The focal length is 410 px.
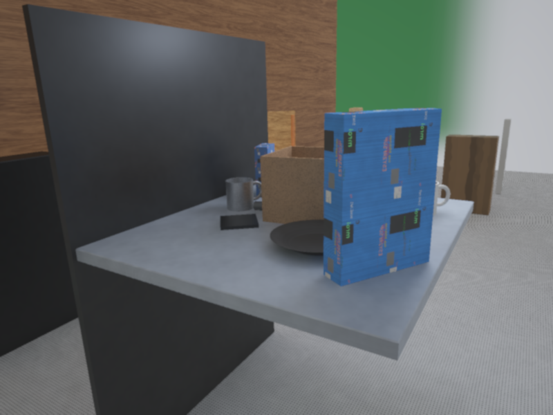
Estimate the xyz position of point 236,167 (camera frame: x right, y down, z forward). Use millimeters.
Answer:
(-134, -134, 1370)

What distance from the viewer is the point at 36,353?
1.64 meters

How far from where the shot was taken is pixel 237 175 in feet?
4.52

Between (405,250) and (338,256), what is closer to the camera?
(338,256)

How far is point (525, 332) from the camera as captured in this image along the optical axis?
1.69 metres

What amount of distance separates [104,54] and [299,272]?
64.5 centimetres

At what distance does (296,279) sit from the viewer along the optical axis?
0.72 m

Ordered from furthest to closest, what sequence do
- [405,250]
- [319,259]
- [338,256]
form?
[319,259] > [405,250] > [338,256]

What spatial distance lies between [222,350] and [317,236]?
2.379ft

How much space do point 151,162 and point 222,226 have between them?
0.848 ft

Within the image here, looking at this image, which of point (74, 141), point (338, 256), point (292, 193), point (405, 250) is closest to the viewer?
point (338, 256)

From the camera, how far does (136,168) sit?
101.6 cm

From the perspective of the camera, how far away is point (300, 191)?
99.0 centimetres

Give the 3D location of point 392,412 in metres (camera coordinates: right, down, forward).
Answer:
(0.368, 0.651, 1.289)

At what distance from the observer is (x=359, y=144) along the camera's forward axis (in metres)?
0.64

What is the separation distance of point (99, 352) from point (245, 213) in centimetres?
50.2

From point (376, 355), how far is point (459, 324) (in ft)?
1.48

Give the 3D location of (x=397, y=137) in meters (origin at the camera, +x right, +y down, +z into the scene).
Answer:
(0.201, -0.117, 0.674)

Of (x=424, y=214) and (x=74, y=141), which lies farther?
(x=74, y=141)

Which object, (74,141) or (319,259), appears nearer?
(319,259)

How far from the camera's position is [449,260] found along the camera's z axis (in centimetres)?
240.9

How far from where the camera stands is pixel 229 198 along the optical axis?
1.15 m

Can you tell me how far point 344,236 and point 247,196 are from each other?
52.0cm
